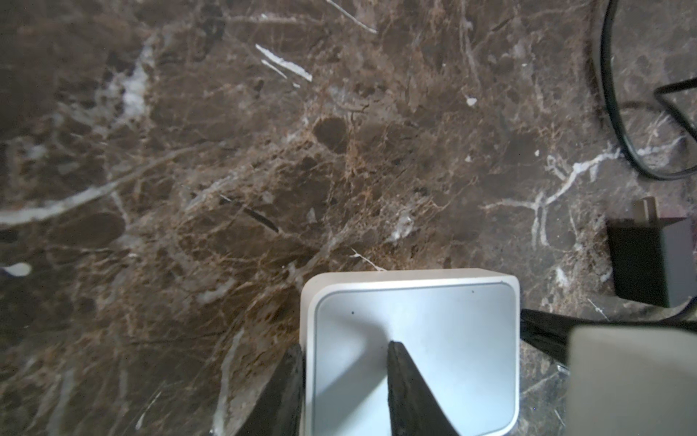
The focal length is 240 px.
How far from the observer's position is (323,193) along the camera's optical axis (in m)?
0.113

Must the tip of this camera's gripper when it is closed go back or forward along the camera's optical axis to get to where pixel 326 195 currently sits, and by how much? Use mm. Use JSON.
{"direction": "forward", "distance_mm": 20}

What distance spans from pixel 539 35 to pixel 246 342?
0.777 feet

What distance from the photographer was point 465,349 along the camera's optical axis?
0.107m

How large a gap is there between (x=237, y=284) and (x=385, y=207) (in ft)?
0.246

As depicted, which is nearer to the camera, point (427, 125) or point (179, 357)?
point (179, 357)

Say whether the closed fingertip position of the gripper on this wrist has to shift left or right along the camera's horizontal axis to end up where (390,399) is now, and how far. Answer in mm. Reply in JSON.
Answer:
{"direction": "right", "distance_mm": 18}

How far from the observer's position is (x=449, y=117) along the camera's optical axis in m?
0.135

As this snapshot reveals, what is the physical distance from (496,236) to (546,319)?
0.147 feet

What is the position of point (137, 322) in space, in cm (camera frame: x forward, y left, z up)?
(9.2, 7.8, -3.7)

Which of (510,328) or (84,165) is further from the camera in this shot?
(510,328)

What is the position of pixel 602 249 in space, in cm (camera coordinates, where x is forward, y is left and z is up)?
(17.1, -18.2, -2.0)

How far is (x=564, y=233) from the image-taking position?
160mm

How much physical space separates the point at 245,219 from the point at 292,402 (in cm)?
6.5

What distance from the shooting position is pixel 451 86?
136 mm

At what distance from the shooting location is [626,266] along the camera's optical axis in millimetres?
168

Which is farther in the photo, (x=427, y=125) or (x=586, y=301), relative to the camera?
(x=586, y=301)

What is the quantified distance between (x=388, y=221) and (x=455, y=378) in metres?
0.070

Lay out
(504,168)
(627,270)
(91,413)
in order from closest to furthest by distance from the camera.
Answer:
(91,413) → (504,168) → (627,270)

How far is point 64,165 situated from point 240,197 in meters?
0.059

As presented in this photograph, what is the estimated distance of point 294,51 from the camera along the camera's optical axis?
0.111m

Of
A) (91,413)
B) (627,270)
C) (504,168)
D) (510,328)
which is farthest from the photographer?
(627,270)

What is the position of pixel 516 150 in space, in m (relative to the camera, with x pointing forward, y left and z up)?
(0.149, -0.106, 0.038)

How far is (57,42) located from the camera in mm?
86

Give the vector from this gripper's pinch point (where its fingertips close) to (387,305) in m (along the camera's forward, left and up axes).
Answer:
(0.002, -0.018, 0.018)

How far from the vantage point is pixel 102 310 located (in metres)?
0.089

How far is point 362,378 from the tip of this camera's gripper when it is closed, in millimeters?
10
